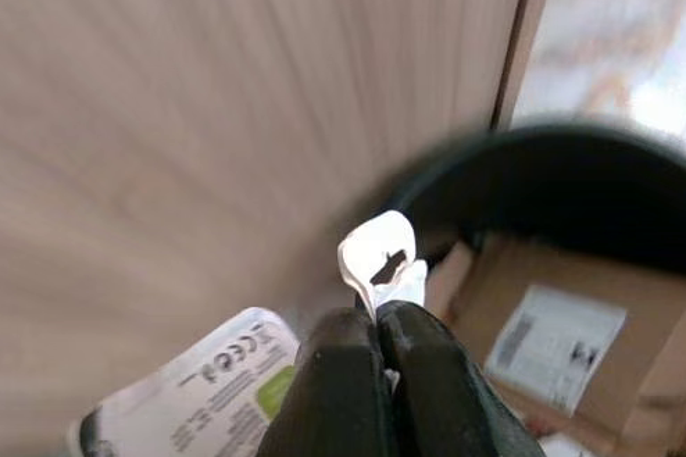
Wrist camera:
[request] Can you tell whether the small white paper @ <551, 346> is broader than 200 mm? Yes or no?
[reply] No.
[request] What's the depth to the small white paper @ <551, 346> (millimetres)?
[reply] 454
